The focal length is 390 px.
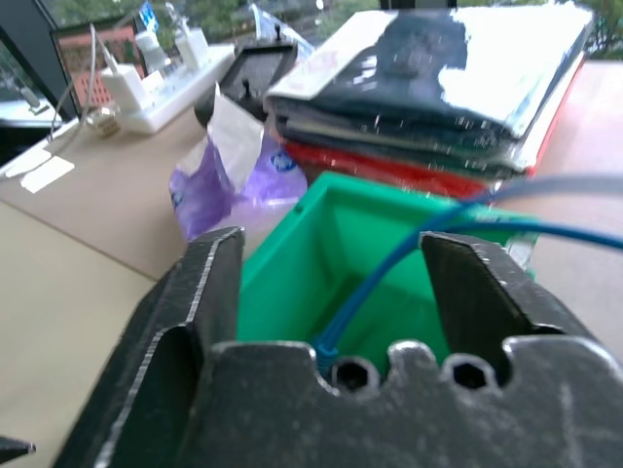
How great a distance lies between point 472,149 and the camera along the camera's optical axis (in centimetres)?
25.3

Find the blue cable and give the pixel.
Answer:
(381, 265)

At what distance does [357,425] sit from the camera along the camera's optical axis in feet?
0.159

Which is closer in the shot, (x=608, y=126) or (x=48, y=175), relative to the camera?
(x=608, y=126)

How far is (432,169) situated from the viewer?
0.277 metres

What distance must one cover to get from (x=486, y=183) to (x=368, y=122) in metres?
0.097

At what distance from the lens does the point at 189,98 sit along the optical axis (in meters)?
0.575

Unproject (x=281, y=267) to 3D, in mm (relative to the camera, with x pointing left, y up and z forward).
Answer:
(12, -18, 209)

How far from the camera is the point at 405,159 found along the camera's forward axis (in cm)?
28.7

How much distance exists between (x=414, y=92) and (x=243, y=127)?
0.426 ft

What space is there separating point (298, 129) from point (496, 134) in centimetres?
16.6

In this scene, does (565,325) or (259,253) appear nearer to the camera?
(565,325)

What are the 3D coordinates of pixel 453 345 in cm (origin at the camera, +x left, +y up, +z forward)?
(-3.3, -2.5, 8.5)

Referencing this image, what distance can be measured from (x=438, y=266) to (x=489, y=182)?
192 mm

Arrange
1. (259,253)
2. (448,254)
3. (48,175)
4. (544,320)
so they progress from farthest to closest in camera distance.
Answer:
(48,175) → (259,253) → (448,254) → (544,320)

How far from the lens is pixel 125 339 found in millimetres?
61

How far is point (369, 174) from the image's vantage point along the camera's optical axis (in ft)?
1.027

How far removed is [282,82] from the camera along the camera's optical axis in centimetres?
35.9
